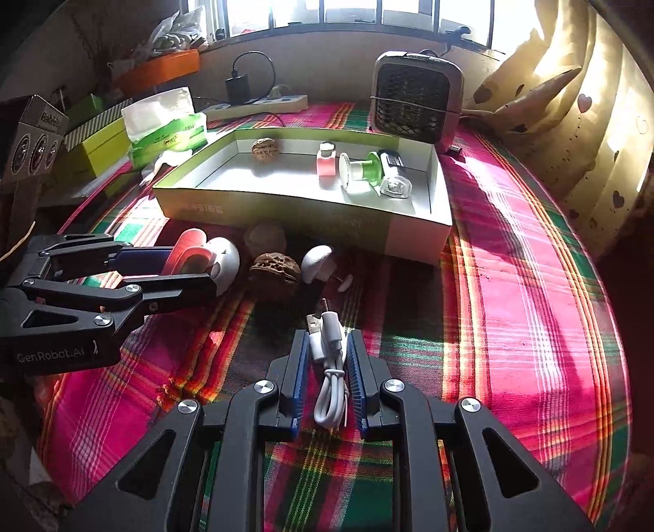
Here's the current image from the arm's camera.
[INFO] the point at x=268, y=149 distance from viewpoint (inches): 9.7
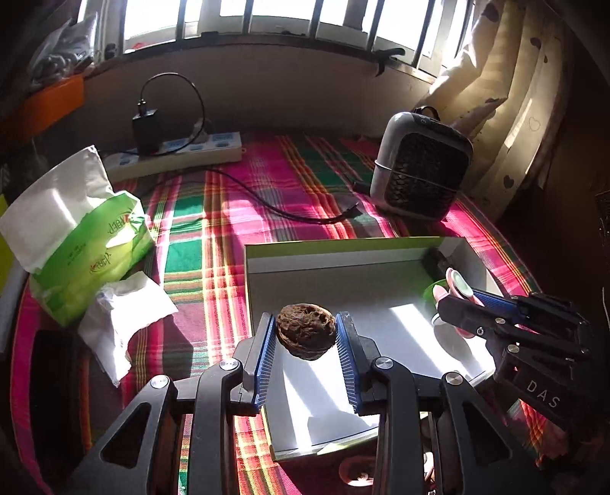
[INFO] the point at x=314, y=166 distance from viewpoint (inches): 13.6
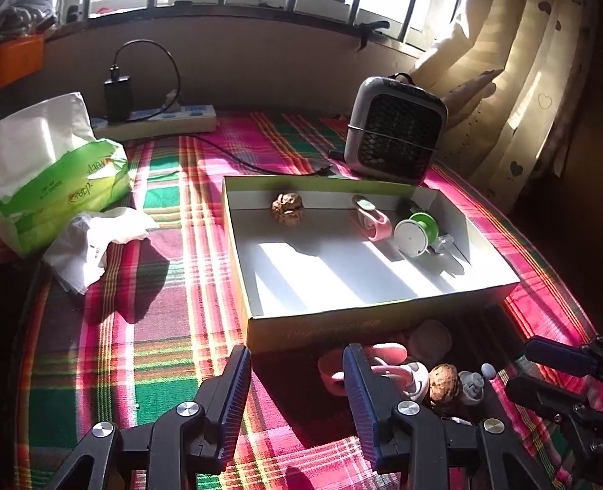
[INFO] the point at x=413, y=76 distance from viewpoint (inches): 21.1
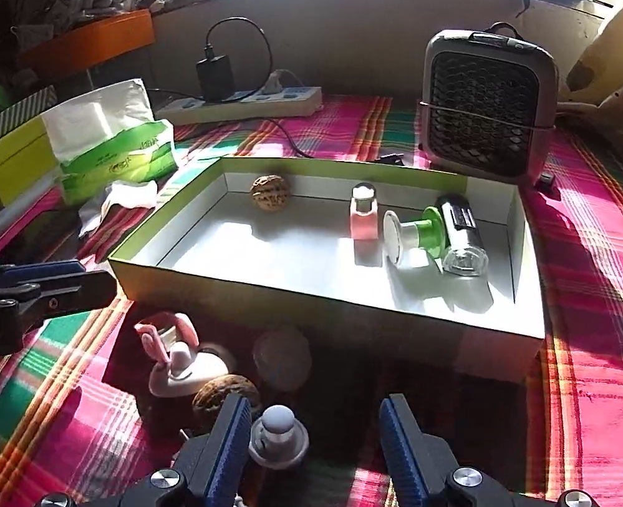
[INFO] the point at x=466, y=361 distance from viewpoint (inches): 6.3
